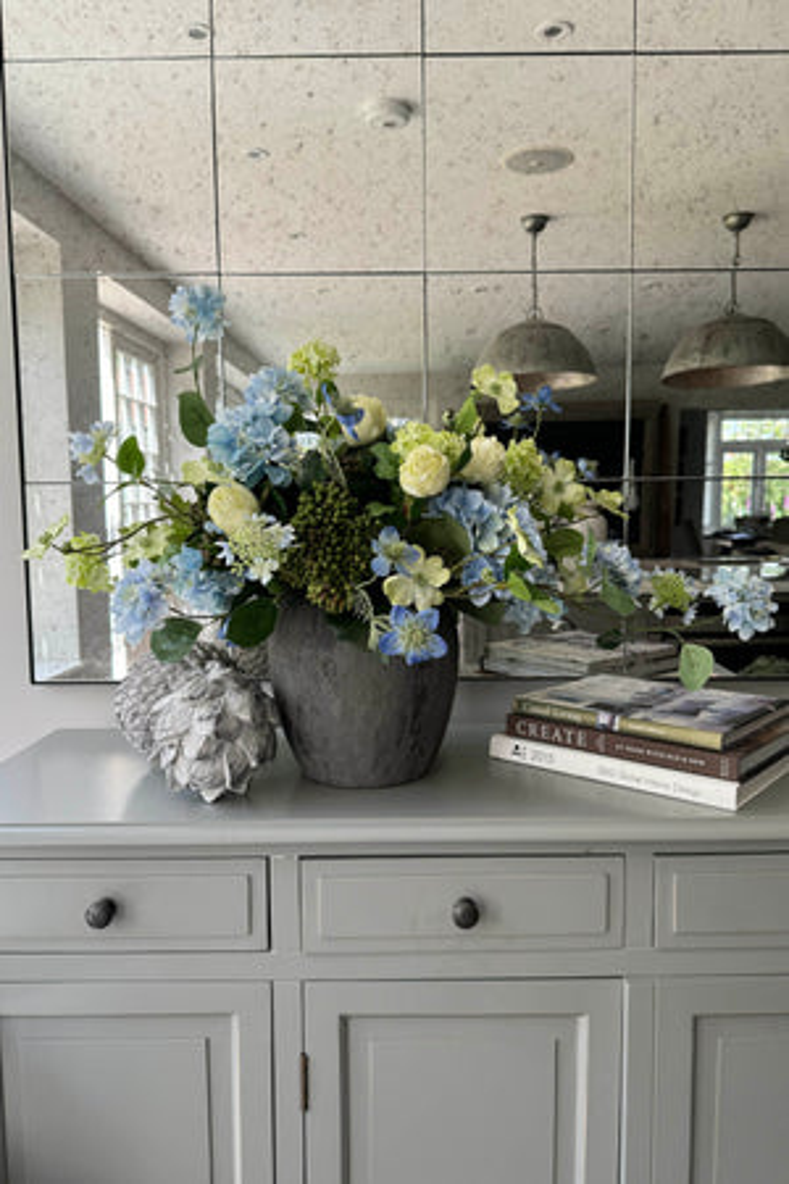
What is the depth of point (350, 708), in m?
1.024
